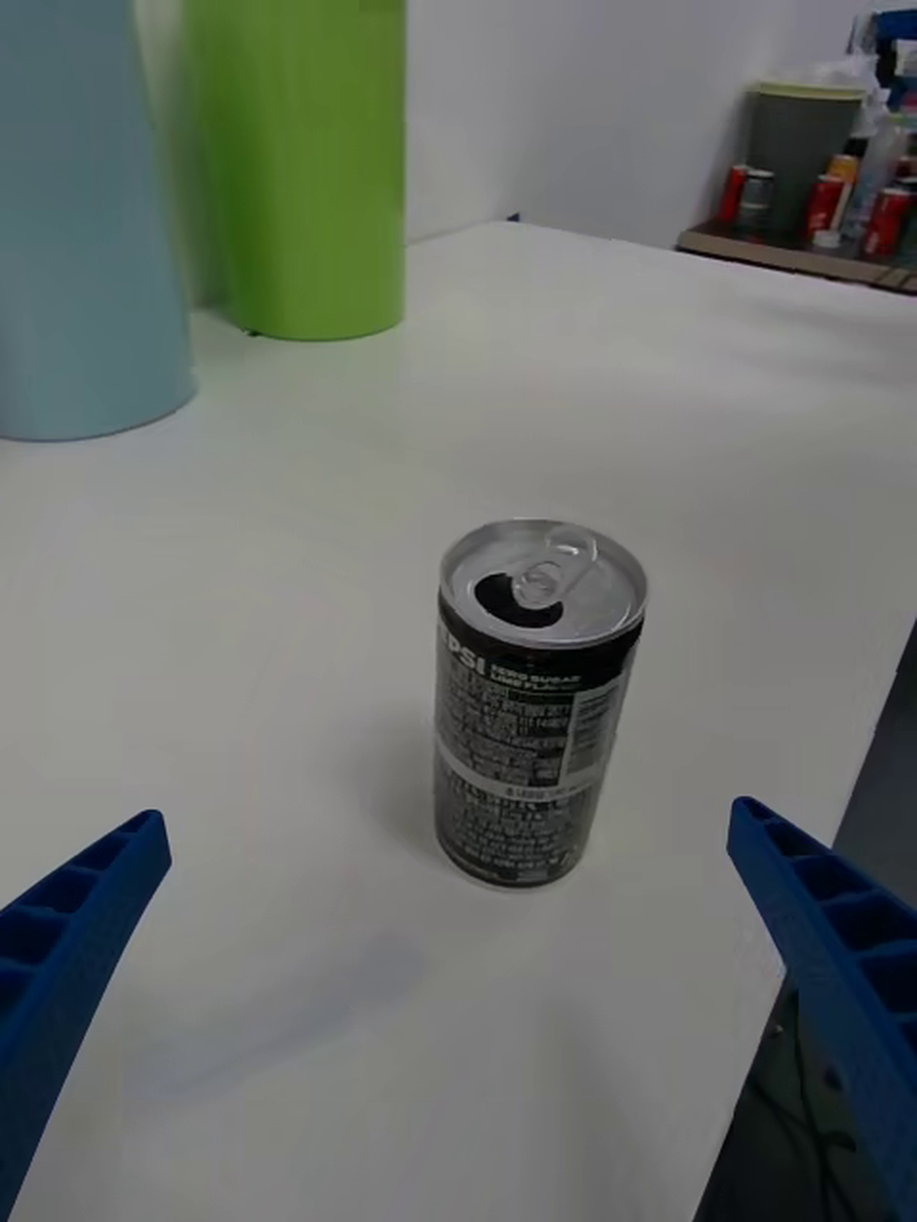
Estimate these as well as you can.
[request] Can you estimate how wide the can at column 537, row 703 actually is? No need to be exact.
[reply] 5 cm
[request] what length is the can at column 537, row 703
No need to be exact.
[reply] 11 cm
